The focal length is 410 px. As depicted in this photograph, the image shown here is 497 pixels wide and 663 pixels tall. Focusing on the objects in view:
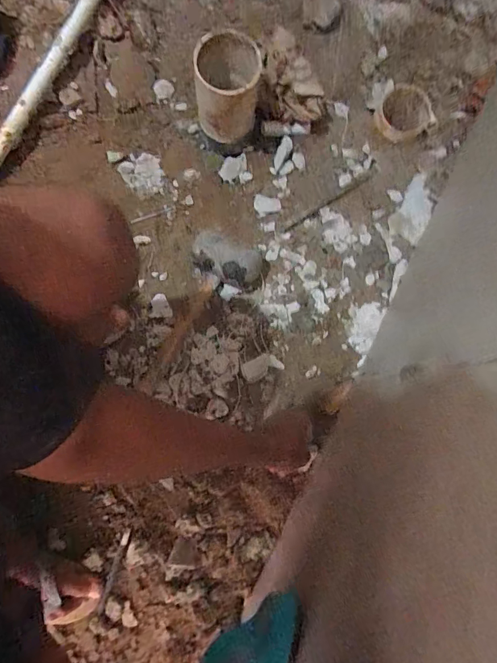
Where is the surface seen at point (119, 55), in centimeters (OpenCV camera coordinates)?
(-24.5, -52.4, 78.4)

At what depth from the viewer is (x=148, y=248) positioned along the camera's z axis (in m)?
0.69

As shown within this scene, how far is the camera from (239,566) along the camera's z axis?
61.6 cm

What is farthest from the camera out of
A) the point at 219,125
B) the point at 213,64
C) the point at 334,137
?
the point at 334,137

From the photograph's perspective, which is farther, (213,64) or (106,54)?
(106,54)

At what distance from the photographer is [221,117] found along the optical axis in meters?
0.64

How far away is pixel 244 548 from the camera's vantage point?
62.1 cm

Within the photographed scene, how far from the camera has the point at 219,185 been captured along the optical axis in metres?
0.73

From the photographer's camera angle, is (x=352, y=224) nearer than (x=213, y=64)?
No

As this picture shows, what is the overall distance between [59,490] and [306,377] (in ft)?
1.34

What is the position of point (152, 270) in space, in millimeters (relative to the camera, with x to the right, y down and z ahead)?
(-160, -100, 685)

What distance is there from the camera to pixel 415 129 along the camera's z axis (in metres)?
0.73

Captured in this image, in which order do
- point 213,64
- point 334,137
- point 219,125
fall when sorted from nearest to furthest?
point 213,64 < point 219,125 < point 334,137

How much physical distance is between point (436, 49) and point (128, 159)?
589 millimetres

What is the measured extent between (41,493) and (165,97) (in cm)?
70.6

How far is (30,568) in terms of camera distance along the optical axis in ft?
1.92

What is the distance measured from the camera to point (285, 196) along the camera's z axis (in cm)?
73.9

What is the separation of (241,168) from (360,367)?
406 mm

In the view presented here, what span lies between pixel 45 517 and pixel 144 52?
82.5 cm

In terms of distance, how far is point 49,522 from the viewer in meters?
0.60

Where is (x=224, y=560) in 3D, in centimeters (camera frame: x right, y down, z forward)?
(-3.6, 34.1, 61.4)

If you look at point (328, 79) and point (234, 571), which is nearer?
point (234, 571)

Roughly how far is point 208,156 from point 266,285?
0.851 feet
